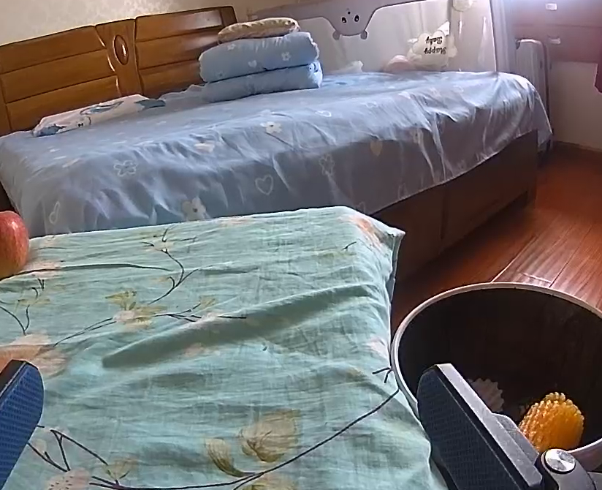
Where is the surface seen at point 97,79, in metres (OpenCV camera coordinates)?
(-1.177, -0.988, 2.339)

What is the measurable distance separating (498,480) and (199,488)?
17.5cm

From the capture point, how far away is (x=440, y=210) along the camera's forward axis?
122.3 cm

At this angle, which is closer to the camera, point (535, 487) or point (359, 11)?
point (535, 487)

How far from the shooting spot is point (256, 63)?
1803 mm

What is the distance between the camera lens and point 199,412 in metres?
0.256

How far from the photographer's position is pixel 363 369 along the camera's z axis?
271mm

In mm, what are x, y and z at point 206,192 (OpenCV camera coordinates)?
(-155, -86, 728)

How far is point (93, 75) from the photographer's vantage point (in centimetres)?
232.3

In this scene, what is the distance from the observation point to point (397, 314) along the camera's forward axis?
3.761 feet

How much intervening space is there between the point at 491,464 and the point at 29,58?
2.746 meters

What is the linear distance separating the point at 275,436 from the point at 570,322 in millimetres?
278

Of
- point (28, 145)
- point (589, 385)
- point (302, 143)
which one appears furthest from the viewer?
point (28, 145)

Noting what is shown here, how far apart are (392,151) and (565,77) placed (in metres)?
1.883

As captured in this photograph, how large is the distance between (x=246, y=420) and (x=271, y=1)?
3.451 m

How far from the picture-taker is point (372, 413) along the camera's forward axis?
0.781ft

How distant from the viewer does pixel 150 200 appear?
674mm

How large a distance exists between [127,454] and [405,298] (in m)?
1.055

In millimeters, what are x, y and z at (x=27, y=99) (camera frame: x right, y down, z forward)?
(-1507, -827, 2089)

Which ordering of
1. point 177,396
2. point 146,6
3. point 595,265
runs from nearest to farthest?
point 177,396, point 595,265, point 146,6

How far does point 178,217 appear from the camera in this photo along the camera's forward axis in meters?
0.691

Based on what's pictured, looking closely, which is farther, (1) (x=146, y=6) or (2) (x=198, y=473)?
(1) (x=146, y=6)

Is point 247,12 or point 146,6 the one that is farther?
point 247,12
